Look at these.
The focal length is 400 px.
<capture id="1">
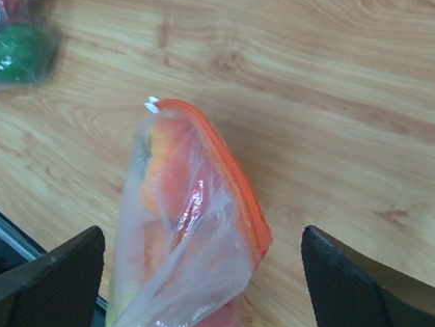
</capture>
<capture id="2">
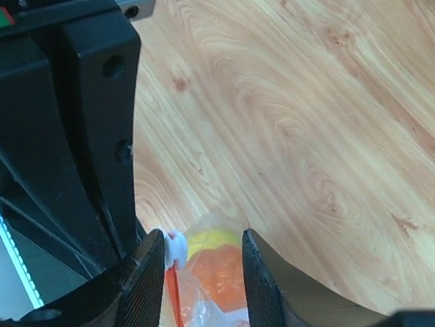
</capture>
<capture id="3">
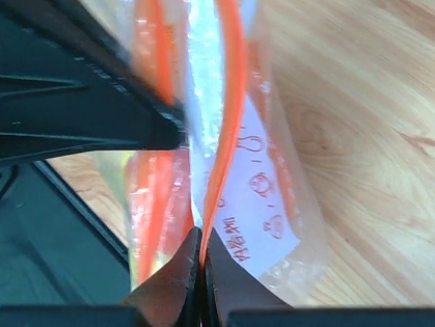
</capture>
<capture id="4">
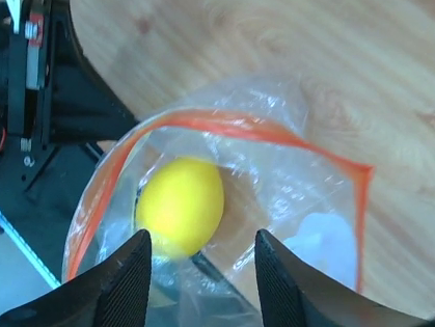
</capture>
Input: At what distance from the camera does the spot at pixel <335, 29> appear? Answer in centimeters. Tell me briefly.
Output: About 32.7 cm.
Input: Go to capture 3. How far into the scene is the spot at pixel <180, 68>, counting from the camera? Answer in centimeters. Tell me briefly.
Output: 12.6 cm, roughly.
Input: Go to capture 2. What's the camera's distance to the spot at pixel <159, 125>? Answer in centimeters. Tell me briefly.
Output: Approximately 43.1 cm.
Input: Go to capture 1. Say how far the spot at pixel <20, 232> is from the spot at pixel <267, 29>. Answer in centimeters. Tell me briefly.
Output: Around 39.0 cm.
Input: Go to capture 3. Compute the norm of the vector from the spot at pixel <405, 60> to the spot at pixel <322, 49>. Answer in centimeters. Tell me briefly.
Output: roughly 5.6 cm
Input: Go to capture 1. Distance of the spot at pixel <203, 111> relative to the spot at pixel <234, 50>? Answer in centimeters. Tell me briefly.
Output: ~6.2 cm
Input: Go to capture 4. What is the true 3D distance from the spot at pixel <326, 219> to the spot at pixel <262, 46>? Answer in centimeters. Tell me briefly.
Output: ~15.3 cm
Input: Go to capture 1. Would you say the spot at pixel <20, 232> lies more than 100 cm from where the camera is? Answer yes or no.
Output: No
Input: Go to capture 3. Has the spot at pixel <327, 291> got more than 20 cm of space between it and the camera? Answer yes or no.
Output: Yes
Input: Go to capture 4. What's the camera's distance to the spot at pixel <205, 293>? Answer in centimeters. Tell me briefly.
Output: I'd say 34.3 cm.
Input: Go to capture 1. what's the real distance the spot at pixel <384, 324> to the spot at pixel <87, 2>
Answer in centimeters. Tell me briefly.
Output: Close to 50.1 cm.
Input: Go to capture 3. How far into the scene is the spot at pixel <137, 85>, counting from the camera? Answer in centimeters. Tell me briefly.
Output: Maybe 11.6 cm.
